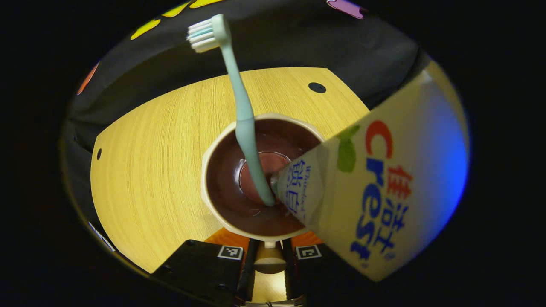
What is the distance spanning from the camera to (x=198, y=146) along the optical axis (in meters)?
0.269

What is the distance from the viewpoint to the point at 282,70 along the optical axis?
1.168ft

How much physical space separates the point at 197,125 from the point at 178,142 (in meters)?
0.065

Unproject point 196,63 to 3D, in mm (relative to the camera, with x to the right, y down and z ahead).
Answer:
(-206, -294, 248)

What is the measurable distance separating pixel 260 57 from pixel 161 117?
350mm

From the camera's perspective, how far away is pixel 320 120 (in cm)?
32.2

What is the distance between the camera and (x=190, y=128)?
0.907 feet

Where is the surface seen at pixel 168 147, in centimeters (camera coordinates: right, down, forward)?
(-24.7, -2.5, 26.0)

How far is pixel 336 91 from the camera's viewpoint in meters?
0.359

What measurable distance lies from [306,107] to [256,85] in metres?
0.151

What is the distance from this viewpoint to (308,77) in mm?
360

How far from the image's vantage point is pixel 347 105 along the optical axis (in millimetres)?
349

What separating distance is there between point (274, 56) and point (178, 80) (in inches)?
11.99

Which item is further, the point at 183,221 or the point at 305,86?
the point at 305,86

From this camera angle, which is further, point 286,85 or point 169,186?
point 286,85

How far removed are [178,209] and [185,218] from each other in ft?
0.095

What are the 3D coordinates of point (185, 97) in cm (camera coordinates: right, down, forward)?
(-24.0, -18.8, 29.3)

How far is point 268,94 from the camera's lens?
323mm

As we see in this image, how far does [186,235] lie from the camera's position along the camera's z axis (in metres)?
0.216

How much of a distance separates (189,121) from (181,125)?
0.022m
